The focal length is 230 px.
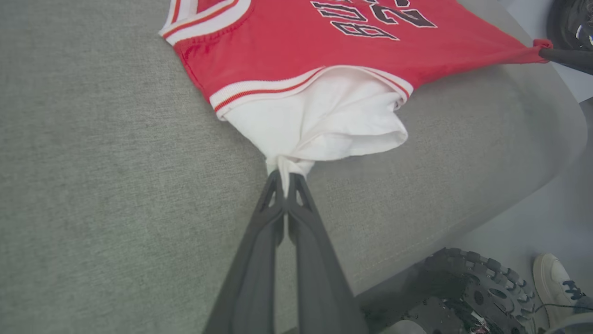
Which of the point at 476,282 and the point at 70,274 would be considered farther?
the point at 476,282

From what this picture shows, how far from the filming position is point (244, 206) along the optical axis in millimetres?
161

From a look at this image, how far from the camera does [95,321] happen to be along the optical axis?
0.398ft

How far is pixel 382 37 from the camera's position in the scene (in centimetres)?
24.5

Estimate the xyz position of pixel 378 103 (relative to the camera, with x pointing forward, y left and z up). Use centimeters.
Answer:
(15.6, -5.7, 4.4)

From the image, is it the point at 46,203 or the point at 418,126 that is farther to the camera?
the point at 418,126

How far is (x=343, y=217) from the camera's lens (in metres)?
0.187

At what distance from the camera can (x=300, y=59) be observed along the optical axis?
0.198m

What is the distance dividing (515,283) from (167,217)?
61.3cm

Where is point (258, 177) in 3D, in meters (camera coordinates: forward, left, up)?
(0.170, 0.028, -0.007)

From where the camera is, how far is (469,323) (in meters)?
0.435

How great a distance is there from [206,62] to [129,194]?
111mm

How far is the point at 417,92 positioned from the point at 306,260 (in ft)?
0.815

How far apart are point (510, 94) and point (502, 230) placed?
621mm

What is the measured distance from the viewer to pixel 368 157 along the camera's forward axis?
0.673ft

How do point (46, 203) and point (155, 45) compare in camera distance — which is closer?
point (46, 203)

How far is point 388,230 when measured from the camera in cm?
20.2
